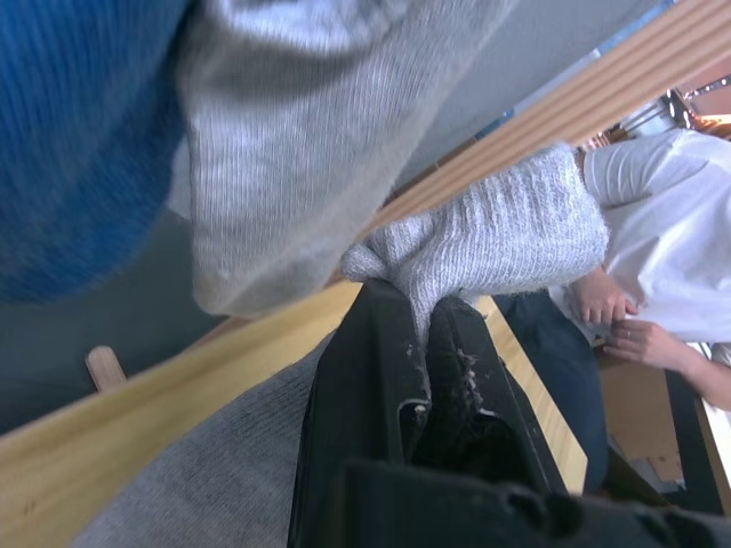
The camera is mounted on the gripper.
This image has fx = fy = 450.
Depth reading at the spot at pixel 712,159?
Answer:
The spot at pixel 712,159 is at a depth of 32.6 in.
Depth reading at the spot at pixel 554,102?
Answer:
The spot at pixel 554,102 is at a depth of 13.2 in.
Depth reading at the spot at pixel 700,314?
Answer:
The spot at pixel 700,314 is at a depth of 33.9 in.
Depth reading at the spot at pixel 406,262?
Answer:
The spot at pixel 406,262 is at a depth of 3.5 in.
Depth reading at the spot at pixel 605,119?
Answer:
The spot at pixel 605,119 is at a depth of 12.9 in.
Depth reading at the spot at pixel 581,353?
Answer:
The spot at pixel 581,353 is at a depth of 36.8 in.
